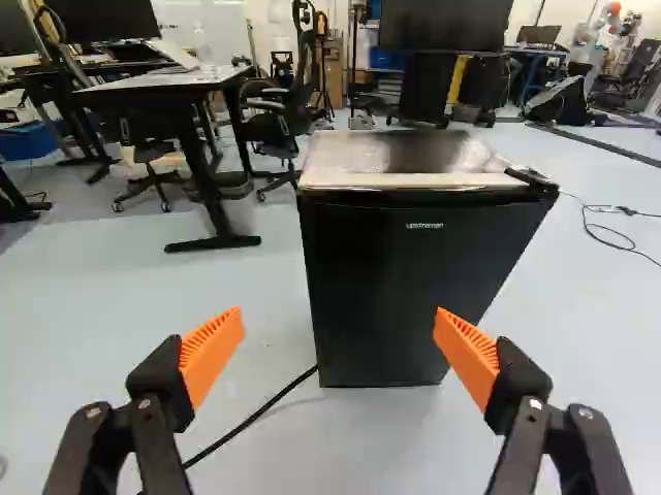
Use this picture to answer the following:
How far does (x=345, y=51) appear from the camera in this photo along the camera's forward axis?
162.08 inches

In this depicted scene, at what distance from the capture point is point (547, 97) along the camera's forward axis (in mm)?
3814

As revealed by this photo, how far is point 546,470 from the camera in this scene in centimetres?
73.3

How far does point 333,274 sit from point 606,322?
1421mm

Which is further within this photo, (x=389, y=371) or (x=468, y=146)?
(x=389, y=371)

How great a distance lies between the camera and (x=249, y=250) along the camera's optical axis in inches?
58.23

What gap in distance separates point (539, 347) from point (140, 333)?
5.523ft

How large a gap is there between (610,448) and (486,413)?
0.045 m

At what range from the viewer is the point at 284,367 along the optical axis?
0.939 meters

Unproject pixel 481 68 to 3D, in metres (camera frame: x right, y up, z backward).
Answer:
(1.945, 2.631, -3.359)

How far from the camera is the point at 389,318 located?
2.112ft

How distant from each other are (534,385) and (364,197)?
1.216ft

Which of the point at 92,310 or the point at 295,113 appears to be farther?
the point at 295,113

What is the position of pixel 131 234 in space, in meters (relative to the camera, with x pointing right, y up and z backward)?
(-1.353, 0.152, -1.573)

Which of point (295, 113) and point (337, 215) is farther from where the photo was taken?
point (295, 113)

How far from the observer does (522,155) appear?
3005mm

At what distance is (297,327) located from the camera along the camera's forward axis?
1.077 m

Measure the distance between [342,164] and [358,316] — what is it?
0.369 meters

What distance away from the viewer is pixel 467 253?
508 mm

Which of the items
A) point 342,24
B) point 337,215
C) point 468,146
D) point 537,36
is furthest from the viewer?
point 537,36

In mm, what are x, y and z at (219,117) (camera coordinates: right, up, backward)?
(-1865, 2162, -3744)

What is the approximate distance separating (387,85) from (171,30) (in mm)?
3139

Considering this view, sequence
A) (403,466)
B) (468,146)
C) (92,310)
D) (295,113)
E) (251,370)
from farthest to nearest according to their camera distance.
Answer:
(295,113)
(92,310)
(251,370)
(403,466)
(468,146)
